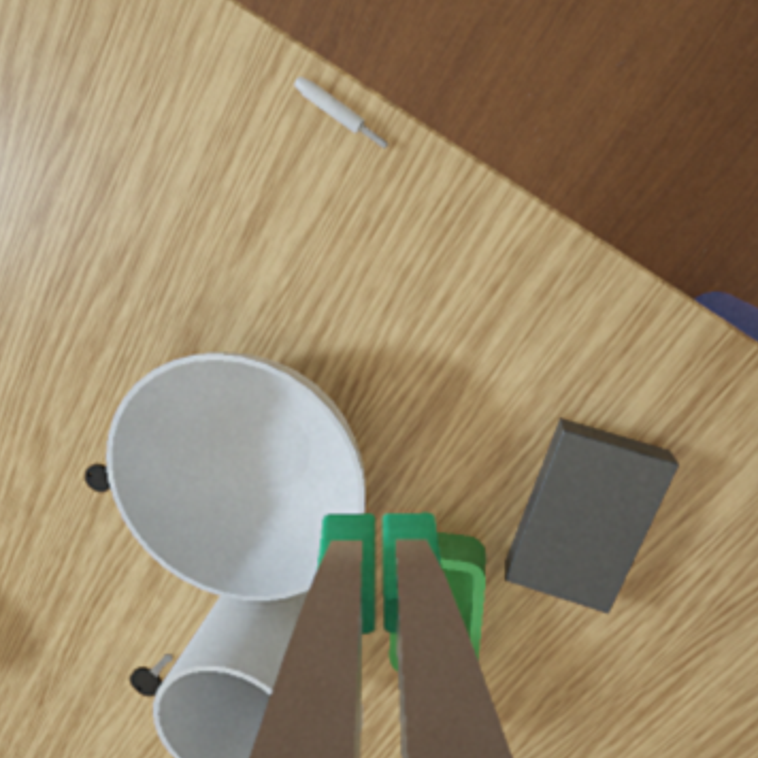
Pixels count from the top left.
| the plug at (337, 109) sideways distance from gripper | left by 2.1 cm |
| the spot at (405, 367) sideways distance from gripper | right by 1.8 cm |
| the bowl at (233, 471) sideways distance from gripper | left by 9.8 cm |
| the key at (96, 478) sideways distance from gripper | left by 20.3 cm |
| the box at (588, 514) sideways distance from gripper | right by 12.5 cm |
